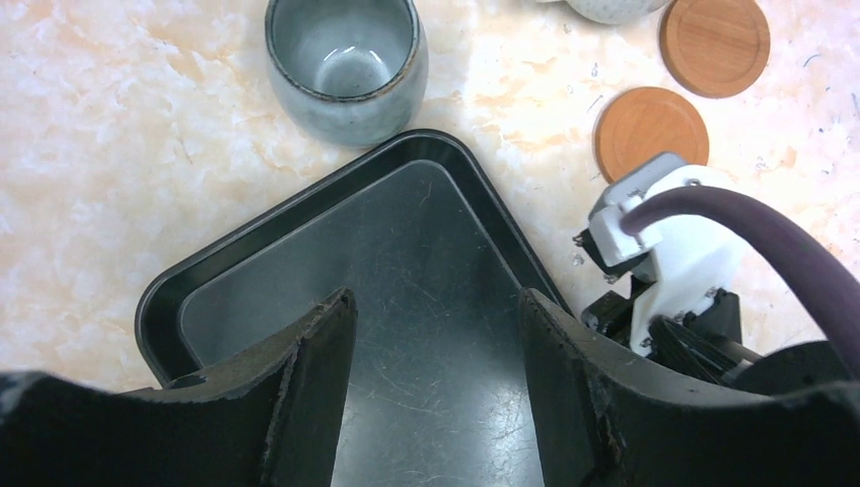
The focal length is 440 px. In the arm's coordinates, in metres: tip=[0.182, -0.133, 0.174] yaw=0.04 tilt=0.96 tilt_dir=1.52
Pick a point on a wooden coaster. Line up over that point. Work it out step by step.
Wooden coaster: at (715, 32)
Where the gripper would land: (410, 290)
Error right in the image ≈ 0.241 m
Error up in the image ≈ 0.203 m
Image right, in the arm's axes = (cos(yaw), sin(yaw)) = (cos(0.04), sin(0.04)) = (0.999, 0.040)
Image up, in the arm's axes = (-sin(yaw), cos(yaw)) = (-0.040, 0.999)
Move = error right × image right + error up × image up = 0.241 × (0.999, 0.040) + 0.203 × (-0.040, 0.999) = (0.233, 0.212) m
Goal = tip + move = (0.182, -0.133) + (0.233, 0.212) = (0.415, 0.079) m
Length of the move = √(0.233² + 0.212²) = 0.315 m
Lined up before moving (within 0.02 m)? 0.315 ≥ 0.02, so no
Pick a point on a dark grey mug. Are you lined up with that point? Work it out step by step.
Dark grey mug: at (345, 45)
Where the gripper would land: (410, 290)
Error right in the image ≈ -0.047 m
Error up in the image ≈ 0.172 m
Image right, in the arm's axes = (cos(yaw), sin(yaw)) = (cos(0.04), sin(0.04)) = (0.999, 0.040)
Image up, in the arm's axes = (-sin(yaw), cos(yaw)) = (-0.040, 0.999)
Move = error right × image right + error up × image up = -0.047 × (0.999, 0.040) + 0.172 × (-0.040, 0.999) = (-0.054, 0.170) m
Goal = tip + move = (0.182, -0.133) + (-0.054, 0.170) = (0.128, 0.037) m
Length of the move = √((-0.054)² + 0.170²) = 0.178 m
Lined up (within 0.02 m)? 0.178 ≥ 0.02, so no
